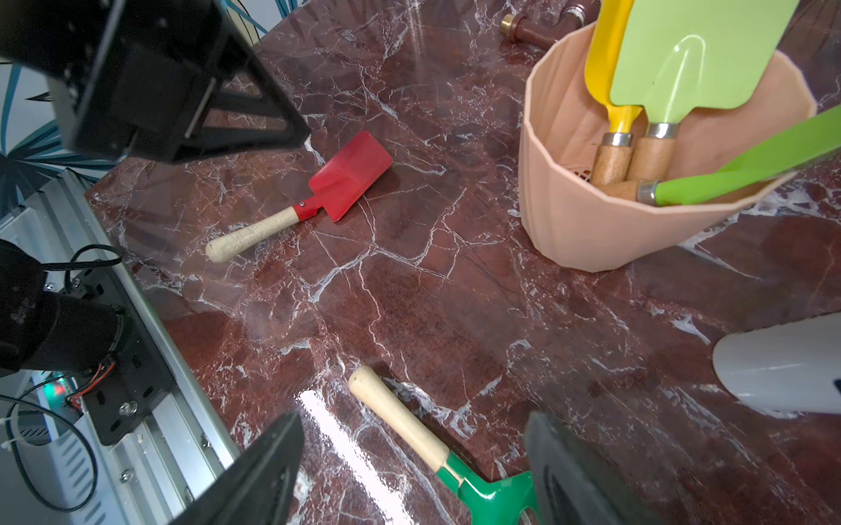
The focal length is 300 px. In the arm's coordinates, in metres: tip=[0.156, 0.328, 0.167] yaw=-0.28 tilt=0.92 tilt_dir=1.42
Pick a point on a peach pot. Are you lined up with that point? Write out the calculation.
Peach pot: pixel (592, 213)
Going straight down, the gripper lands at: (447, 417)
Offset right in the picture ≈ 0.090 m
Offset up in the picture ≈ 0.097 m
Picture right, in the arm's axes = (cos(yaw), sin(yaw)) = (cos(-0.28), sin(-0.28)) = (0.961, -0.276)
Picture up, in the arm's axes = (-sin(yaw), cos(yaw)) = (0.276, 0.961)
Move = offset right × picture right + offset up × picture up = 0.090 × (0.961, -0.276) + 0.097 × (0.276, 0.961) = (0.113, 0.068) m
Goal = tip + move = (0.156, 0.328) + (0.113, 0.068) = (0.269, 0.396) m
Distance to move = √(0.113² + 0.068²) = 0.132 m
Lined up (within 0.02 m)? 0.132 ≥ 0.02, so no
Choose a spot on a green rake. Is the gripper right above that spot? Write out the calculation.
Green rake: pixel (491, 497)
Going straight down, the gripper lands at: (447, 417)
Offset right in the picture ≈ 0.030 m
Offset up in the picture ≈ -0.046 m
Picture right, in the arm's axes = (cos(yaw), sin(yaw)) = (cos(-0.28), sin(-0.28)) = (0.961, -0.276)
Picture up, in the arm's axes = (-sin(yaw), cos(yaw)) = (0.276, 0.961)
Move = offset right × picture right + offset up × picture up = 0.030 × (0.961, -0.276) + (-0.046) × (0.276, 0.961) = (0.016, -0.052) m
Goal = tip + move = (0.156, 0.328) + (0.016, -0.052) = (0.172, 0.276) m
Distance to move = √(0.016² + (-0.052)²) = 0.054 m
Lined up (within 0.02 m)? 0.054 ≥ 0.02, so no
